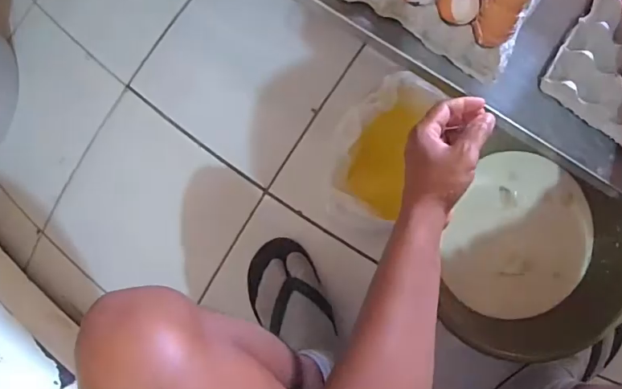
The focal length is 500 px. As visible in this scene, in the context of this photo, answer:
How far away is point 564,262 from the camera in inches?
27.21

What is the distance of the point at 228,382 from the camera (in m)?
0.330

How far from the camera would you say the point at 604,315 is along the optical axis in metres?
0.587

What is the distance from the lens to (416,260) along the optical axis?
0.429 meters

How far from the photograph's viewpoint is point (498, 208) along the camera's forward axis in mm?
728

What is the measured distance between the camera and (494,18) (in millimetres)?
479
